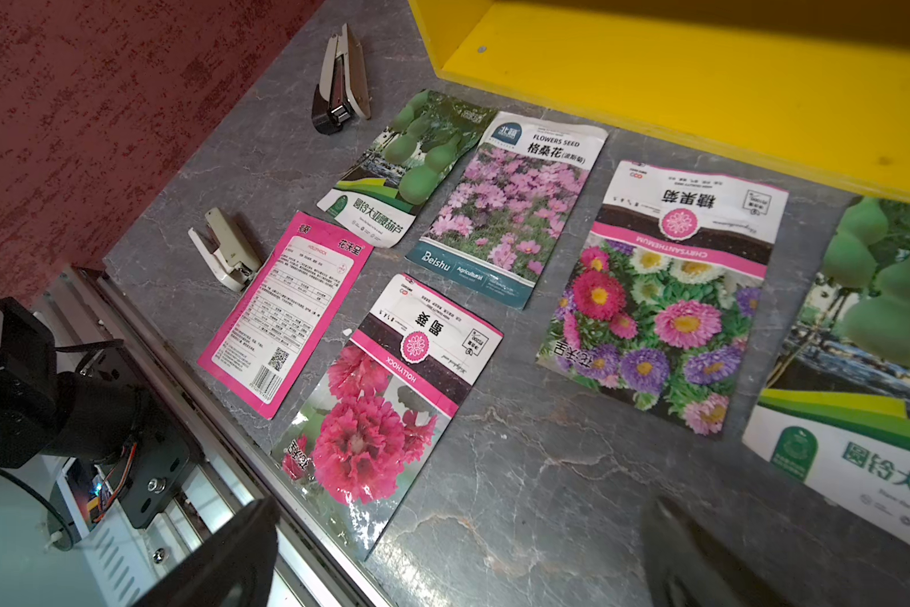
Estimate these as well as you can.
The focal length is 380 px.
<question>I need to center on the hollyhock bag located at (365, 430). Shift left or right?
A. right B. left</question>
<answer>B</answer>
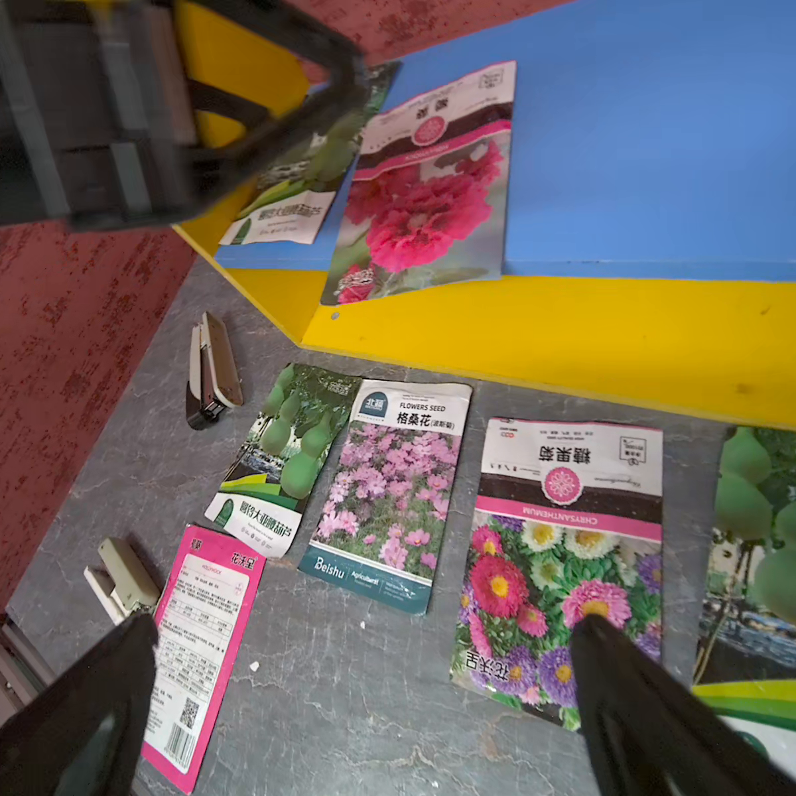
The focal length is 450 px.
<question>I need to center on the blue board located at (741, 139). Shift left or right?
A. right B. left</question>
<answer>A</answer>
